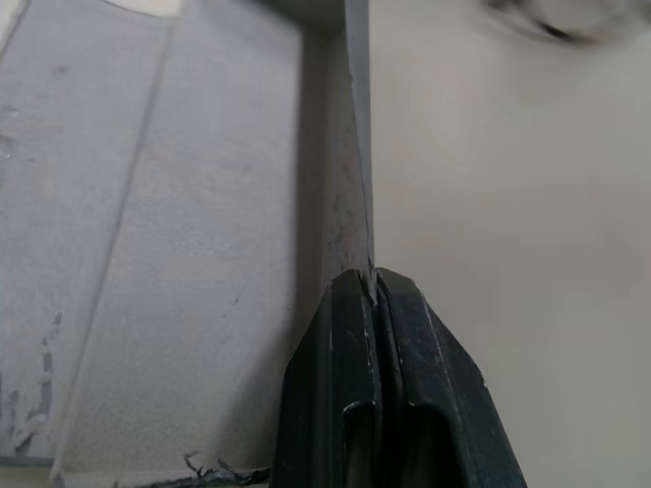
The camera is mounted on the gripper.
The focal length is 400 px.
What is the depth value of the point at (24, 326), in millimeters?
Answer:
The depth is 85 mm.
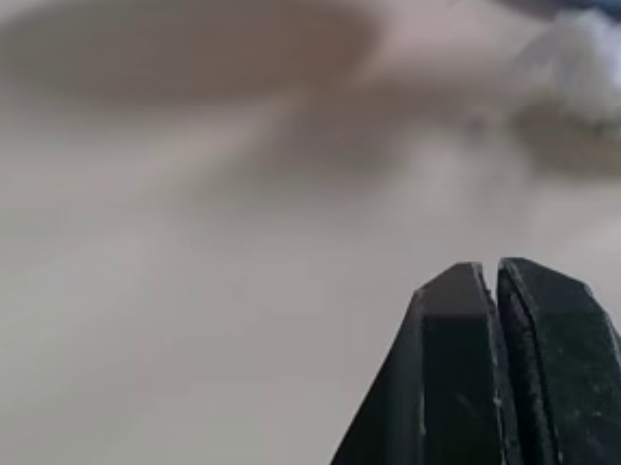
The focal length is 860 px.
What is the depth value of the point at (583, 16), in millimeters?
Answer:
The depth is 313 mm.
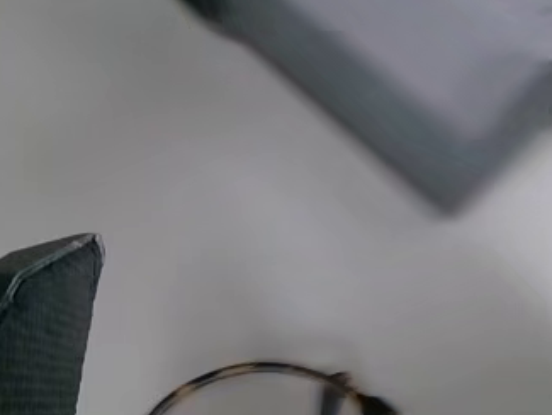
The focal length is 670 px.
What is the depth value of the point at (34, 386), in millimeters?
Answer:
The depth is 75 mm.
